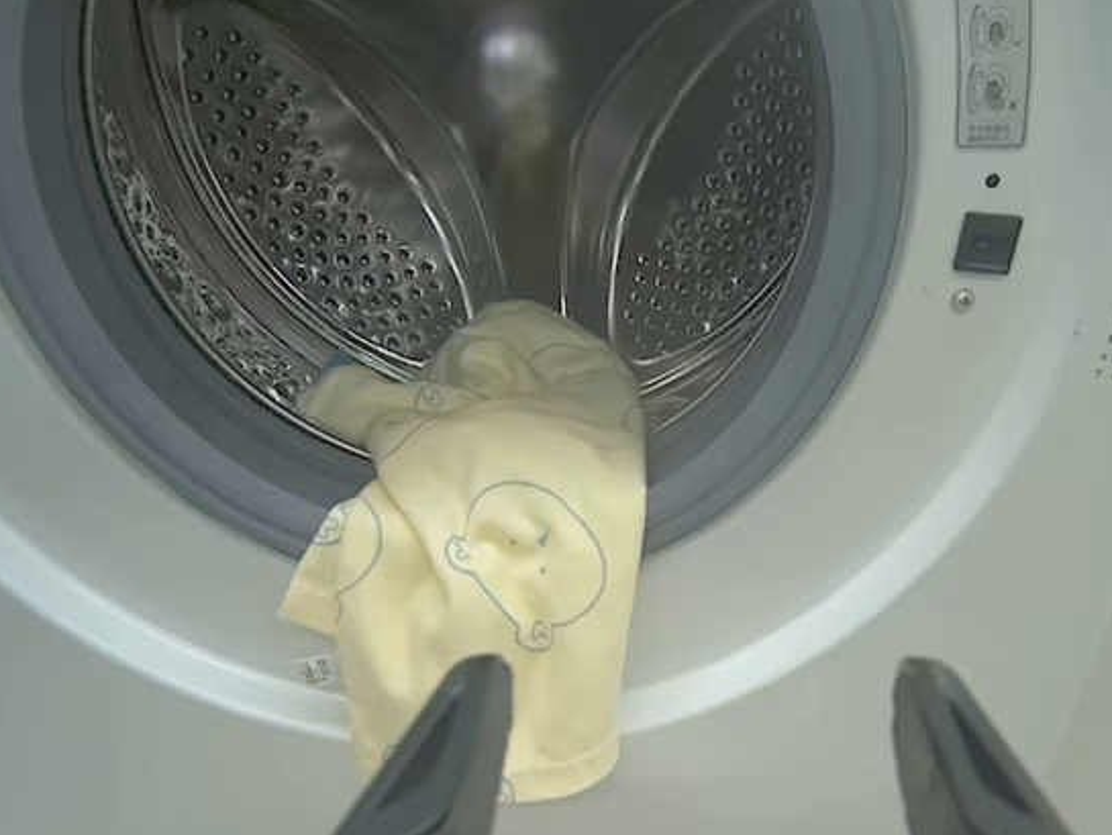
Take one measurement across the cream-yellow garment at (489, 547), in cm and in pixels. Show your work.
Physical span ≈ 13.6 cm
Edge pixels: (319, 532), (636, 560)
Apparent span = √((636 - 319)² + (560 - 532)²) = 318 px
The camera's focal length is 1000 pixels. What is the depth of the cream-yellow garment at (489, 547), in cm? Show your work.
Depth = focal length × physical span / apparent span = 1000 × 13.6 / 318 = 42.8 cm
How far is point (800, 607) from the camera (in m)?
0.46
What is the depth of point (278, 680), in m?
0.47
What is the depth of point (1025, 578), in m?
0.44
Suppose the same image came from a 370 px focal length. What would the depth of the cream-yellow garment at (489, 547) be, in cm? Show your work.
Depth = focal length × physical span / apparent span = 370 × 13.6 / 318 = 15.8 cm
